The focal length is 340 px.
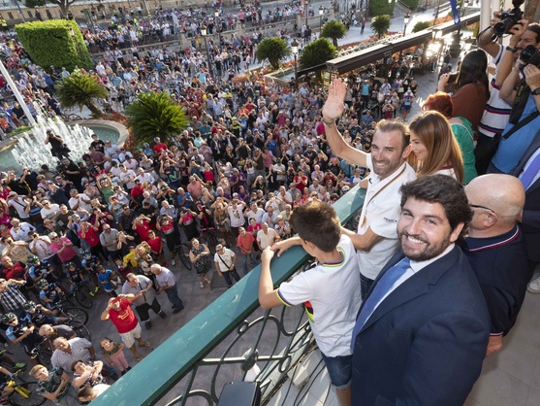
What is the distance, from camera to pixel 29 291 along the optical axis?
28.6 ft

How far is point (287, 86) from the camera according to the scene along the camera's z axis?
1947 centimetres

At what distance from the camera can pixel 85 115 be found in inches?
787

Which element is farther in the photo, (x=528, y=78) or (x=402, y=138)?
(x=528, y=78)

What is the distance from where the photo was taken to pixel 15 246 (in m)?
8.26

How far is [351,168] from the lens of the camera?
10639mm

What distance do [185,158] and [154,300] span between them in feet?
17.7

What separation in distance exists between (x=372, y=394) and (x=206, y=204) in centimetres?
831

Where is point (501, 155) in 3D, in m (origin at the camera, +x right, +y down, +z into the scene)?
(2.56, -0.52, 3.58)

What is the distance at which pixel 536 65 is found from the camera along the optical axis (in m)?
3.27

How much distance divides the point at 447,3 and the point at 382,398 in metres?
65.7

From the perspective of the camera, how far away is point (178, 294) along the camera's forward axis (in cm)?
863

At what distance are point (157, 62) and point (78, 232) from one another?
1822 cm

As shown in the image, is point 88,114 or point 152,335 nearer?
point 152,335

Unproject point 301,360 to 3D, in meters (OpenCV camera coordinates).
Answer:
(0.28, 1.34, 2.95)

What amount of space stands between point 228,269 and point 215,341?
253 inches

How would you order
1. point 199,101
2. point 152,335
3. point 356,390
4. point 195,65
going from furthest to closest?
point 195,65
point 199,101
point 152,335
point 356,390

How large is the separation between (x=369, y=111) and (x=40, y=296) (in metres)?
13.2

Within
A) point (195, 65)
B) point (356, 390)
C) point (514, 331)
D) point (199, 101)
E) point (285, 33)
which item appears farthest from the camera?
point (285, 33)

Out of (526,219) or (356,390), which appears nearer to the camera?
(356,390)

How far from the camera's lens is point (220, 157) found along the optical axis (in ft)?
43.3

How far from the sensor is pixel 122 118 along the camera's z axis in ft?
61.2

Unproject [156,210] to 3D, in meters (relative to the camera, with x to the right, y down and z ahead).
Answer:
(-3.01, 0.19, 9.58)
